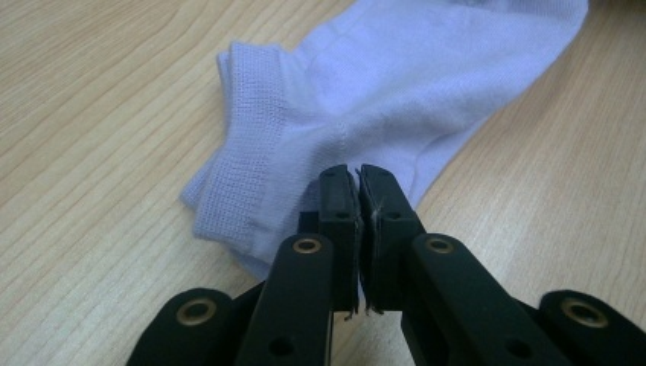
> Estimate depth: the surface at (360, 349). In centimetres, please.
10.4 cm
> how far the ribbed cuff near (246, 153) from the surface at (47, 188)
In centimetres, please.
8.0 cm
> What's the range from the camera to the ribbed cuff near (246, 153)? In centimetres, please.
9.7 cm
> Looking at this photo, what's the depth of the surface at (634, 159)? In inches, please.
5.4 in
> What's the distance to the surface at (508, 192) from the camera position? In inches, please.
5.1 in
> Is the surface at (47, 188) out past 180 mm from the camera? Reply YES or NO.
NO
